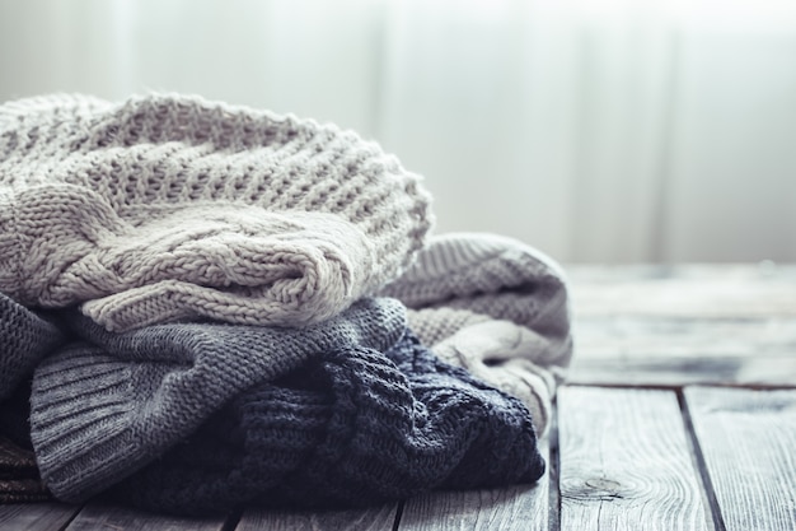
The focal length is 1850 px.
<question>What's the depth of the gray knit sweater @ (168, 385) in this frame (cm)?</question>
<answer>106.4 centimeters</answer>
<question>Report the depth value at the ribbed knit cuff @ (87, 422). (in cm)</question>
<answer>109.2 centimeters</answer>
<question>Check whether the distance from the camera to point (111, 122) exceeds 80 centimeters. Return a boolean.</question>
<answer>true</answer>
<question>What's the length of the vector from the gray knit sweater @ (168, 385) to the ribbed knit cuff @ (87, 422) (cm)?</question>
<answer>6.3 centimeters</answer>
